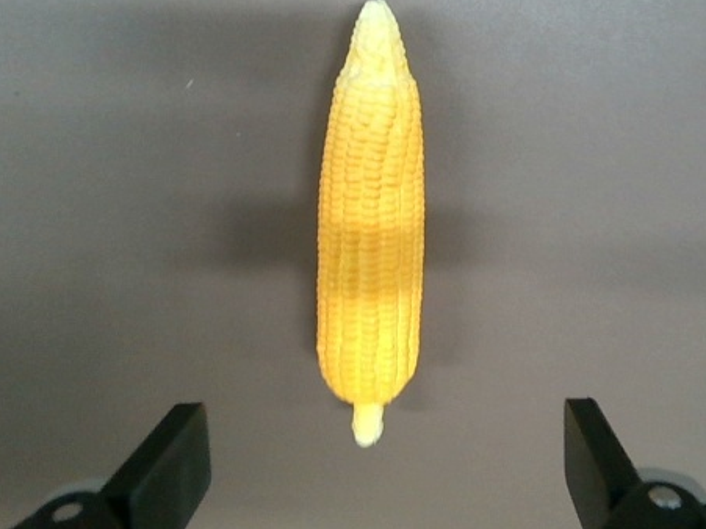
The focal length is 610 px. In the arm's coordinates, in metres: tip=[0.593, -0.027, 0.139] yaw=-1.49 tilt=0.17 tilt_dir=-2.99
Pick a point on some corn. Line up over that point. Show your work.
Corn: at (371, 232)
Spot straight below the gripper: (397, 269)
Error right in the image ≈ -0.010 m
Error up in the image ≈ 0.018 m
Image right, in the arm's axes = (cos(yaw), sin(yaw)) = (cos(-1.49), sin(-1.49)) = (0.081, -0.997)
Image up, in the arm's axes = (-sin(yaw), cos(yaw)) = (0.997, 0.081)
Move = error right * image right + error up * image up = -0.010 * (0.081, -0.997) + 0.018 * (0.997, 0.081) = (0.017, 0.011) m
Goal = tip + move = (0.593, -0.027) + (0.017, 0.011) = (0.610, -0.016) m
Length of the move = sqrt(0.017^2 + 0.011^2) = 0.02025 m
Lined up before moving (within 0.02 m)? 0.02025 >= 0.02, so no
